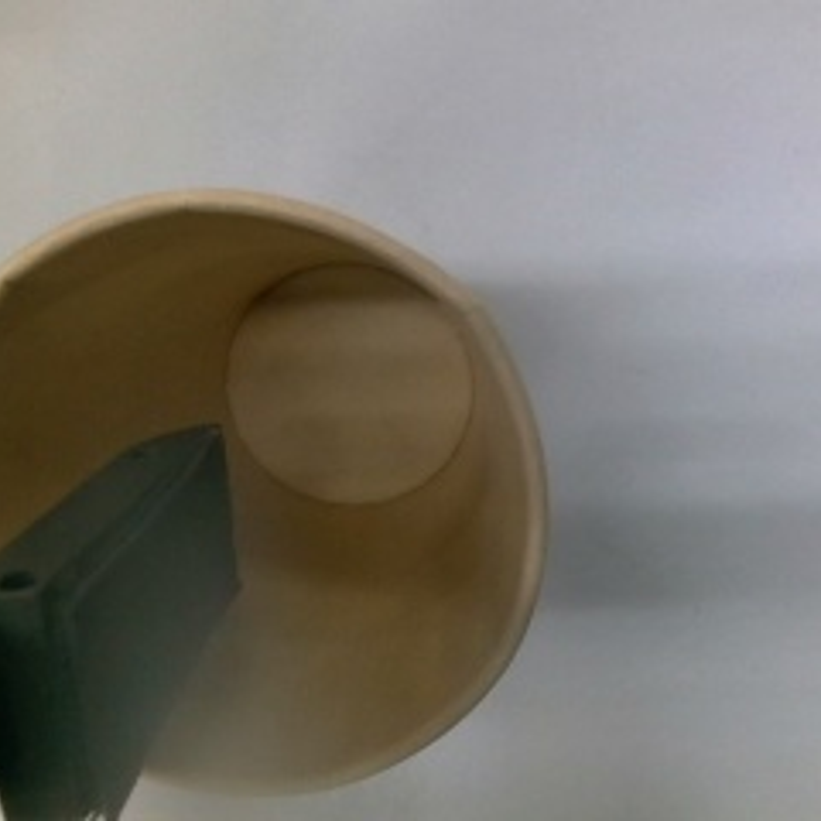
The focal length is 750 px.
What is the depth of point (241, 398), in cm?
16.1
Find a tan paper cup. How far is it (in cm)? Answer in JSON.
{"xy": [227, 309], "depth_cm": 14.6}
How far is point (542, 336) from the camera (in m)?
0.160
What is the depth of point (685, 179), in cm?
15.3
